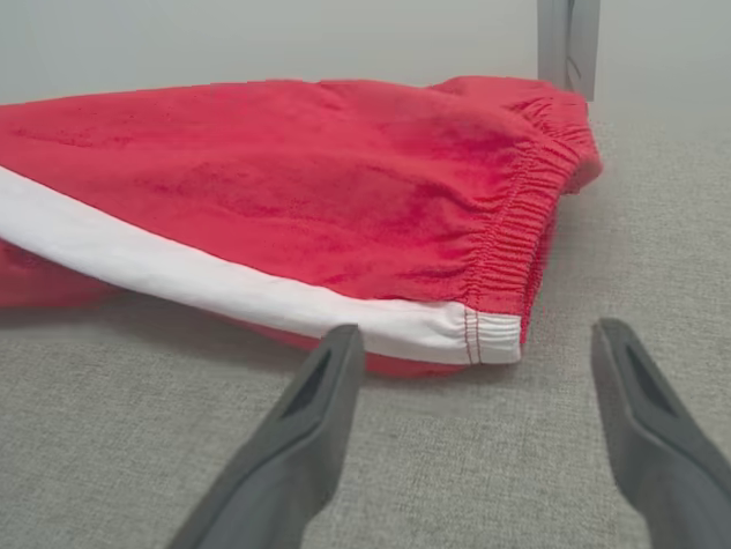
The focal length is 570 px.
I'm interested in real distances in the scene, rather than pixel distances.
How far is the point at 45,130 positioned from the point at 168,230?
3.05 inches

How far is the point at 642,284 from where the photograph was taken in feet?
0.683

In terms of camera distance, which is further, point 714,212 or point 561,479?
point 714,212

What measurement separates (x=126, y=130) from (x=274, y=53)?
60.2 centimetres

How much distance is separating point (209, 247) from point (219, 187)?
2.3 cm

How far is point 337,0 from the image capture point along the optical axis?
72.2 centimetres

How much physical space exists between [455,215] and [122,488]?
0.450 ft

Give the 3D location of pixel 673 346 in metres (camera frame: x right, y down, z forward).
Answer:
(0.106, 0.025, 0.182)

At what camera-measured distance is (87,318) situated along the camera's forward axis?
26.2 centimetres

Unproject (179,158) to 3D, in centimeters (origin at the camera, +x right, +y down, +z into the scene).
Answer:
(-6.8, -4.3, 23.0)

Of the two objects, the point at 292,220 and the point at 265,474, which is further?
the point at 292,220

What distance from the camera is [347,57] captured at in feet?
2.503

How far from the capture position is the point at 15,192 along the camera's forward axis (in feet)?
0.784

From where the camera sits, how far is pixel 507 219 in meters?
0.186

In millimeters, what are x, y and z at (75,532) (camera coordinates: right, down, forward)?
(-87, 79, 187)

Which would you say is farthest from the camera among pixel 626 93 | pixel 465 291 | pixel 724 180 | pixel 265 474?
pixel 626 93

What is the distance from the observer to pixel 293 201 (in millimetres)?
215

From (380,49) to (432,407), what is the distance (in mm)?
641

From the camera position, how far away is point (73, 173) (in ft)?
0.778

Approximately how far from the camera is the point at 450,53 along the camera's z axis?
703 millimetres

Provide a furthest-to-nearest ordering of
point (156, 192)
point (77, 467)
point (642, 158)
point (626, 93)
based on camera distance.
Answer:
1. point (626, 93)
2. point (642, 158)
3. point (156, 192)
4. point (77, 467)

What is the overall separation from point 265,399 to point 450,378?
0.064 meters

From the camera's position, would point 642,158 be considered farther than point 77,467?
Yes
